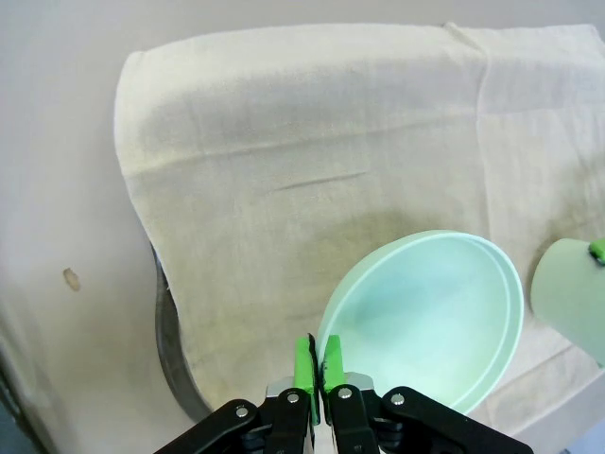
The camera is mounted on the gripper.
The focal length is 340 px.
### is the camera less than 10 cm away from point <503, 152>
No.

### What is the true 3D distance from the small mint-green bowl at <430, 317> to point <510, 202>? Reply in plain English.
It comes to 12 cm.

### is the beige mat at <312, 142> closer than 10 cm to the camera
No.

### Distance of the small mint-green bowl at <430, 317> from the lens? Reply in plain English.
16 cm.

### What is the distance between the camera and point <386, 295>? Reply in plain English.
Point <386, 295> sits about 16 cm away.

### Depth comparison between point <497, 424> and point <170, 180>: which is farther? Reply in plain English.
Looks like point <497, 424>.

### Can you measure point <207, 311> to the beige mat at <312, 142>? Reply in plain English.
About 11 cm.

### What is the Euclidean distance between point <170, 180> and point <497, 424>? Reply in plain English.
About 33 cm, straight-line.

